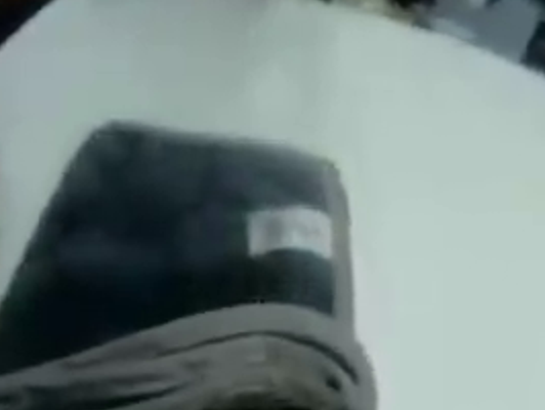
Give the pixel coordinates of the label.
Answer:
(289, 230)

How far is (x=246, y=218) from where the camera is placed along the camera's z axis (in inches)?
10.24

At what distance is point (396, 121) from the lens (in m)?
0.415

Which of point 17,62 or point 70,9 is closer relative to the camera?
point 17,62

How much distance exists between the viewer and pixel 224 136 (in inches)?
13.50

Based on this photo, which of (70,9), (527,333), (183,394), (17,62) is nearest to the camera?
(183,394)

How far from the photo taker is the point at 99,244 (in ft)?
0.756

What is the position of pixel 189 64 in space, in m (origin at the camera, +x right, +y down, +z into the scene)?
(-0.084, -0.141, 0.415)

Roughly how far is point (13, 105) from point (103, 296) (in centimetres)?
23.1

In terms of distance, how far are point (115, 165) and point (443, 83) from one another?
0.419m

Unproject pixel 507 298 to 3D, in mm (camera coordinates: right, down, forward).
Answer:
(171, 66, 280)

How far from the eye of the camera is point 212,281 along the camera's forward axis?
8.85 inches

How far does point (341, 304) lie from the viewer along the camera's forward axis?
0.241 m

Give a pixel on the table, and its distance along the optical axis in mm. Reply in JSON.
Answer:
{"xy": [527, 279], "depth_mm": 299}

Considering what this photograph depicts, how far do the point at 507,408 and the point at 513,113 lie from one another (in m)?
0.427

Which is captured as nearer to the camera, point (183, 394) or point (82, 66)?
point (183, 394)

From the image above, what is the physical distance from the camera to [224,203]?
26.5cm

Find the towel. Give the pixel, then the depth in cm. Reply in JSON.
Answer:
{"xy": [158, 238], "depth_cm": 23.9}

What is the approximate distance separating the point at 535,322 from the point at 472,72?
43.0 centimetres

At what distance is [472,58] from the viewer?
62.4cm
